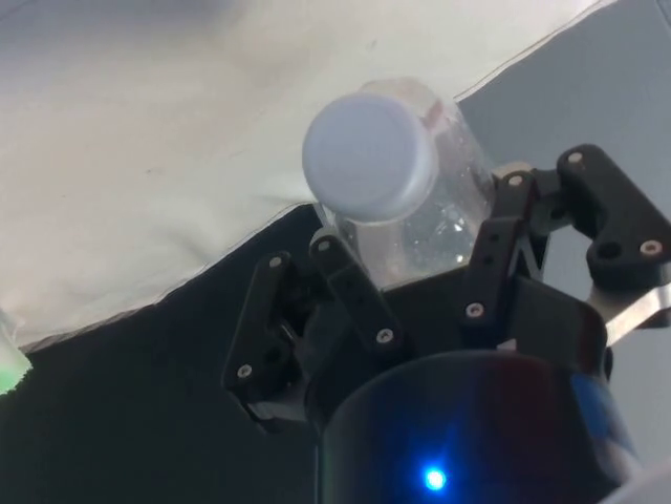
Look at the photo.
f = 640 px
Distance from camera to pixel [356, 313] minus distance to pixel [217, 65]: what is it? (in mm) approximately -165 millimeters
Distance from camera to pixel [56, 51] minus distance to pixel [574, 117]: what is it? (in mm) approximately -448 millimeters
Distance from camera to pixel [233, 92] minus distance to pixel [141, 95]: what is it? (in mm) approximately 49 millimeters
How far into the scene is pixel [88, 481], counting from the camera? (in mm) approximately 885 millimeters
